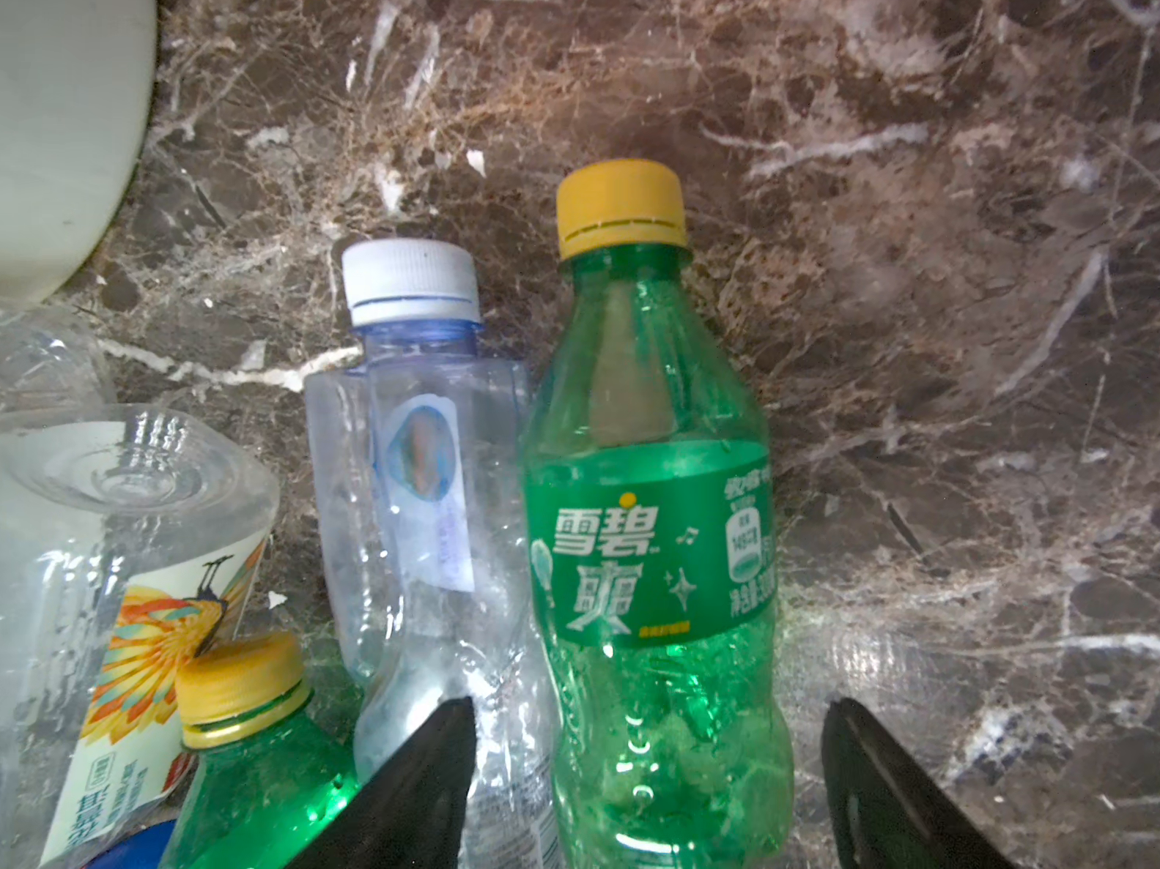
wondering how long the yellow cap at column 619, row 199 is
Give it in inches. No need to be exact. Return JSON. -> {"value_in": 1}
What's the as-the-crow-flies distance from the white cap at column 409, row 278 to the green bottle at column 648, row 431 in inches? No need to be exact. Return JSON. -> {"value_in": 3}
